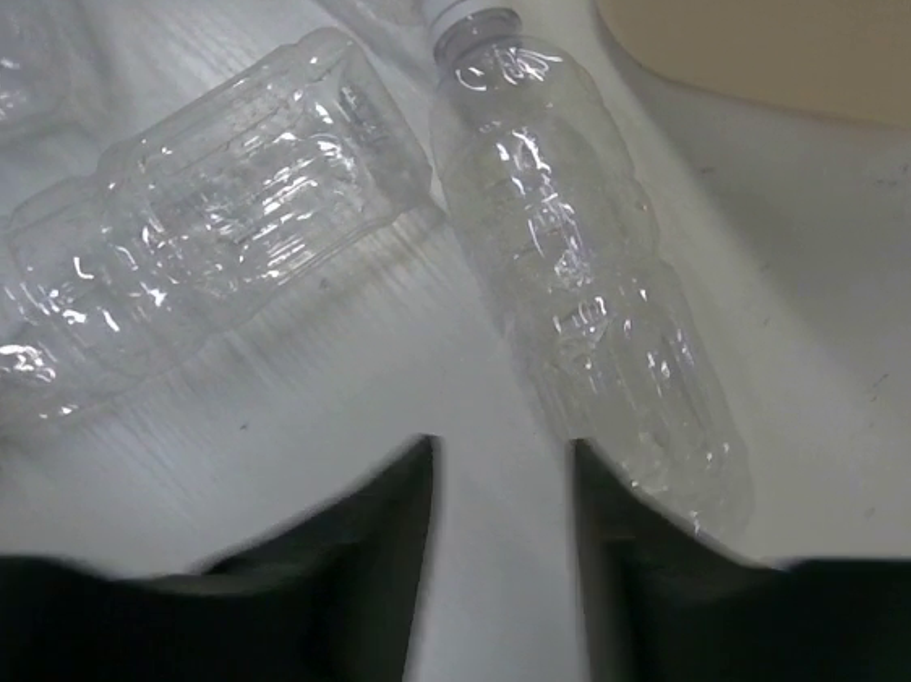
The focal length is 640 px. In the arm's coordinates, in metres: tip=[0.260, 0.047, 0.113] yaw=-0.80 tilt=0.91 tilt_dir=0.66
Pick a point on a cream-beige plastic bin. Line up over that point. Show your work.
Cream-beige plastic bin: pixel (889, 54)
Spot straight below the gripper: (478, 425)
Error right in the image ≈ 0.170 m
Error up in the image ≈ 0.155 m
Image right, in the arm's axes = (cos(yaw), sin(yaw)) = (cos(-0.80), sin(-0.80)) = (0.697, -0.717)
Image up, in the arm's axes = (-sin(yaw), cos(yaw)) = (0.717, 0.697)
Move = error right * image right + error up * image up = 0.170 * (0.697, -0.717) + 0.155 * (0.717, 0.697) = (0.230, -0.014) m
Target = tip + move = (0.260, 0.047) + (0.230, -0.014) = (0.490, 0.033) m
Length of the move = sqrt(0.230^2 + (-0.014)^2) = 0.230 m
Lined up before the move (within 0.02 m)? 0.230 >= 0.02, so no
